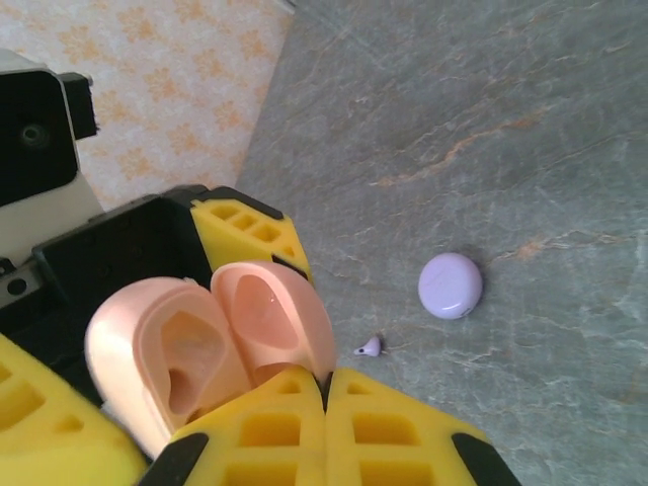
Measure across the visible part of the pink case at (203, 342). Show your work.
Physical size: about 4.8 cm
Edges: (99, 390), (315, 292)
Apparent size = sqrt((315 - 99)^2 + (390 - 292)^2) = 237 px
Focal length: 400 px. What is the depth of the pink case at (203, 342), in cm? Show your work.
Distance = focal length * physical size / apparent size = 400 * 4.8 / 237 = 8.1 cm
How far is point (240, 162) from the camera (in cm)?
78.0
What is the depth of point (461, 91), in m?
0.349
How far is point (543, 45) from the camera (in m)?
0.298
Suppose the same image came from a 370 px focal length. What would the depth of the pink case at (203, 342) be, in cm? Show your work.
Distance = focal length * physical size / apparent size = 370 * 4.8 / 237 = 7.5 cm
